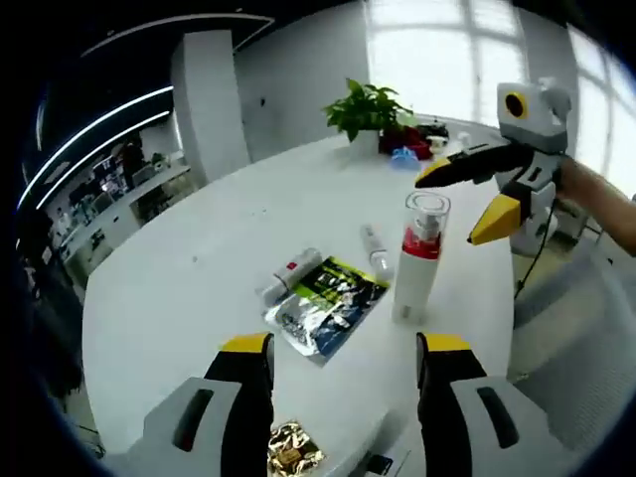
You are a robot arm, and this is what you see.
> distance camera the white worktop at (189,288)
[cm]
32.8 centimetres.
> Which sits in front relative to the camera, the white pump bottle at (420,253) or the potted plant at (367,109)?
The white pump bottle.
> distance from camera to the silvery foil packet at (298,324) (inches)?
10.3 inches.
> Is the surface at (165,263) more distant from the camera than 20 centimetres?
Yes.
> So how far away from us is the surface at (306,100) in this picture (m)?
2.137 metres.
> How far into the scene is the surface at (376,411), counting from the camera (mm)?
167 millimetres.
